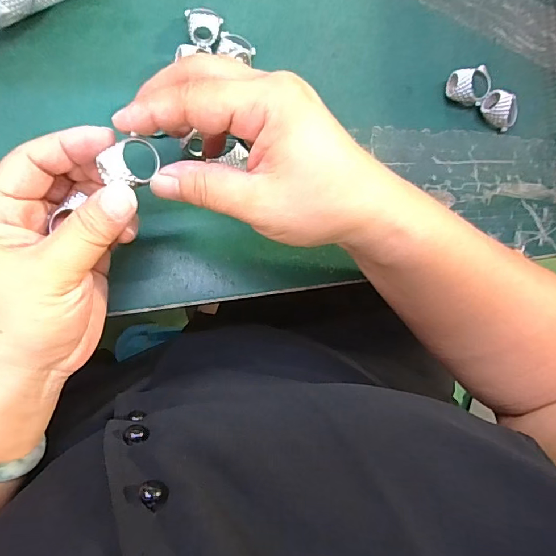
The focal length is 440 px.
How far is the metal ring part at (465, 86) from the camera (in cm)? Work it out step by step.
Edges: (444, 87), (491, 87)
Real size ≈ 3.2 cm
Apparent size = 491 - 444 = 47 px
Depth = focal length × real size / apparent size = 440 × 3.2 / 47 = 30.0 cm
